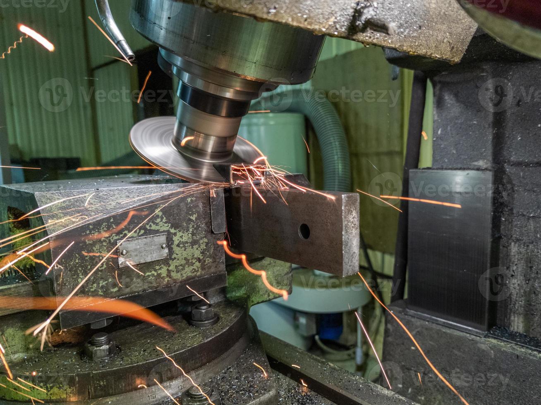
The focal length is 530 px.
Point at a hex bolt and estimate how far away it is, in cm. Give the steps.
Location: (199, 397)
Edge pixels: (180, 397), (219, 395)
Size in pixels = √((219 - 180)² + (397 - 395)²) = 39 px
True size ≈ 4.5 cm
Depth = focal length · true size / size in pixels = 530 · 4.5 / 39 = 61.2 cm
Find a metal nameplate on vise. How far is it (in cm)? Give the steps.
Location: (142, 250)
Edge pixels: (118, 256), (166, 244)
Size in pixels = √((166 - 118)² + (256 - 244)²) = 49 px
True size ≈ 6.0 cm
Depth = focal length · true size / size in pixels = 530 · 6.0 / 49 = 64.9 cm
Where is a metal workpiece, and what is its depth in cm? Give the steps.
Location: (297, 227)
Edge pixels: (226, 212), (358, 240)
Size in pixels = √((358 - 226)² + (240 - 212)²) = 135 px
True size ≈ 15.4 cm
Depth = focal length · true size / size in pixels = 530 · 15.4 / 135 = 60.5 cm
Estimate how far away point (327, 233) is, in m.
0.56
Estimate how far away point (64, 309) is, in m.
0.59
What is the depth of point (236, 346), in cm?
71.3
